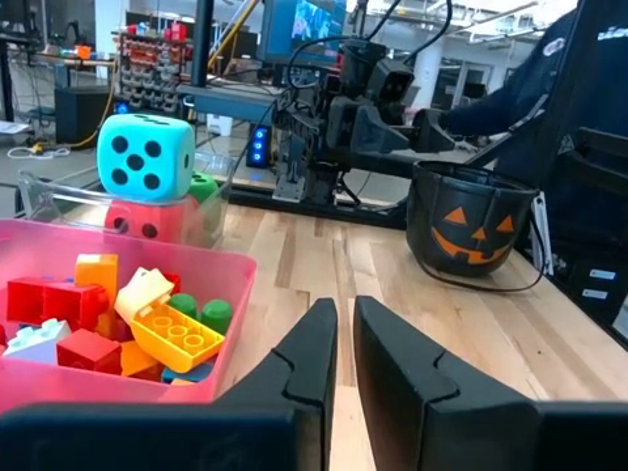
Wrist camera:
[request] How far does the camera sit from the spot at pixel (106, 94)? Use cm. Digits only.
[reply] 453.3
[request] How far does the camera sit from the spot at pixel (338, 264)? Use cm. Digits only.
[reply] 58.1
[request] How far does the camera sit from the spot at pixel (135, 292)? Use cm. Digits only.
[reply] 30.0
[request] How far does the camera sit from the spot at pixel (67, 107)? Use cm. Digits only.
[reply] 428.1
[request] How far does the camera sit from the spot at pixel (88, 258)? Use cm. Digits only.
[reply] 34.7
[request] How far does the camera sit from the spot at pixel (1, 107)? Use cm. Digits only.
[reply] 440.3
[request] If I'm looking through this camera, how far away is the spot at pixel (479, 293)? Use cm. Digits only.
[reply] 56.4
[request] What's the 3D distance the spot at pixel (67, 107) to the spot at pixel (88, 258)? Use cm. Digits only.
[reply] 476.3
